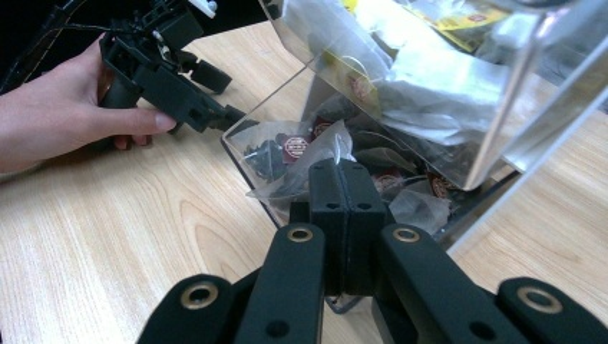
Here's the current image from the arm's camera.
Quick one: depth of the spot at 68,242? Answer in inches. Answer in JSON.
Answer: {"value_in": 9.0}
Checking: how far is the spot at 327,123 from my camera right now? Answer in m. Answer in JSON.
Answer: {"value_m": 0.207}
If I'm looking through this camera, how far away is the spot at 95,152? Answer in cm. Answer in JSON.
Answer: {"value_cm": 28.8}
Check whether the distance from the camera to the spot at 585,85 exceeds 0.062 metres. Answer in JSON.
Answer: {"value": true}
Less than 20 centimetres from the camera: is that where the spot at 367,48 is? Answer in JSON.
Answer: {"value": true}
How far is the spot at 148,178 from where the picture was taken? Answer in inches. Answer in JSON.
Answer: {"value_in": 10.7}
